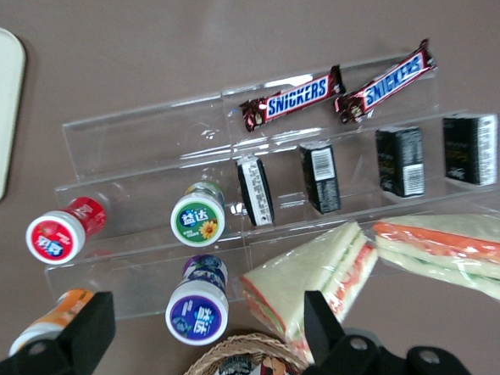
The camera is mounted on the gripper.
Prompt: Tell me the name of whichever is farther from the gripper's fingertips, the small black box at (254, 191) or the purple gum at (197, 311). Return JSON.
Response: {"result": "small black box"}

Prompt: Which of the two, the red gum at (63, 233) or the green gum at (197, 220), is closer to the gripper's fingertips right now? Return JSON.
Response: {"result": "green gum"}

